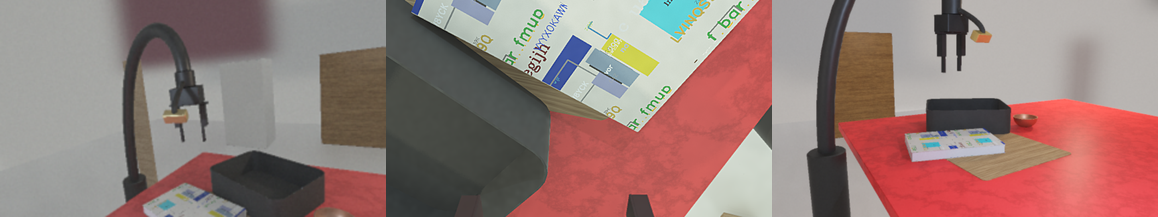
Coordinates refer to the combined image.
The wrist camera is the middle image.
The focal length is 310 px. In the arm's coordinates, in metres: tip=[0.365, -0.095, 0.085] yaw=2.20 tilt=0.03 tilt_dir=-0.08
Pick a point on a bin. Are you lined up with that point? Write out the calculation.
Bin: pixel (415, 128)
Where the gripper would land: (560, 32)
Offset right in the image ≈ -0.165 m
Offset up in the image ≈ -0.126 m
Image right, in the arm's axes = (cos(yaw), sin(yaw)) = (cos(2.20), sin(2.20)) = (-0.589, 0.808)
Image up, in the arm's axes = (-sin(yaw), cos(yaw)) = (-0.808, -0.589)
Move = offset right × image right + offset up × image up = -0.165 × (-0.589, 0.808) + (-0.126) × (-0.808, -0.589) = (0.199, -0.059) m
New position = tip + move = (0.365, -0.095) + (0.199, -0.059) = (0.564, -0.154) m
Length of the move = √(0.199² + (-0.059)²) = 0.208 m
Lined up (within 0.02 m)? 0.208 ≥ 0.02, so no
